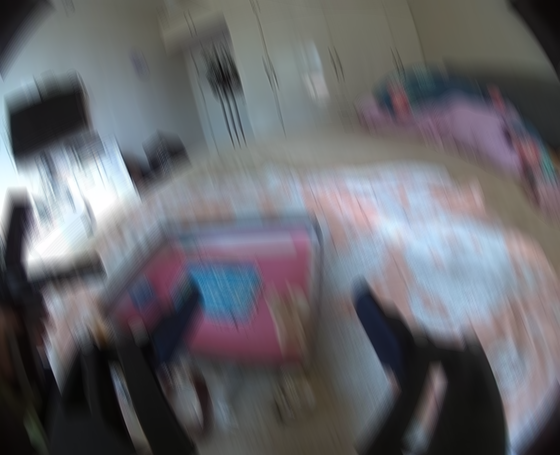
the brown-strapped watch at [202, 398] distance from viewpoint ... 12.9cm
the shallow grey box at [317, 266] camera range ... 24.6cm
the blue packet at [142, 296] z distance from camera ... 25.7cm
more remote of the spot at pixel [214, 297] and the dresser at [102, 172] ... The dresser at [102, 172]
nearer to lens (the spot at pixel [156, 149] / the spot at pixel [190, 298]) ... The spot at pixel [190, 298]
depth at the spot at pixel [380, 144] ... 84.6cm
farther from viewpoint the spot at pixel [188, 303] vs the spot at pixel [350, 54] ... The spot at pixel [350, 54]
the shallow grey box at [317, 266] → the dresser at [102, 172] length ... 171.3cm
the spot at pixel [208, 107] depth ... 294.0cm
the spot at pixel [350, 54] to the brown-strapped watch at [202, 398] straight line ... 290.5cm
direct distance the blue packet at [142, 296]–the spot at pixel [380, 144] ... 101.2cm
